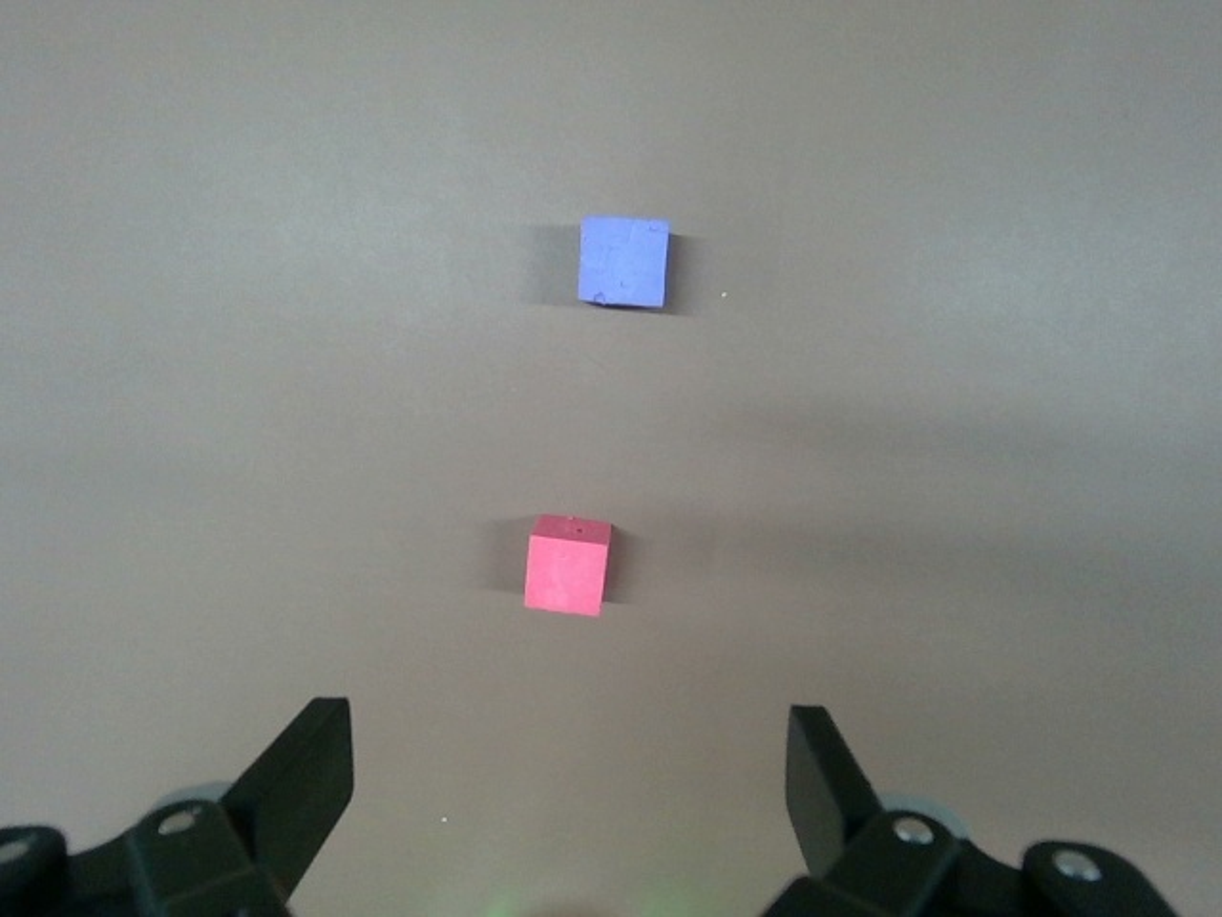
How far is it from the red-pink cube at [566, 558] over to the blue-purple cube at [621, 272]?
0.217 metres
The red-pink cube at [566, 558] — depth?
0.569 metres
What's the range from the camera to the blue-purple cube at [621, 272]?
0.523 metres
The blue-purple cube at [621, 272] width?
0.059 metres
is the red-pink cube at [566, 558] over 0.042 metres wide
Yes
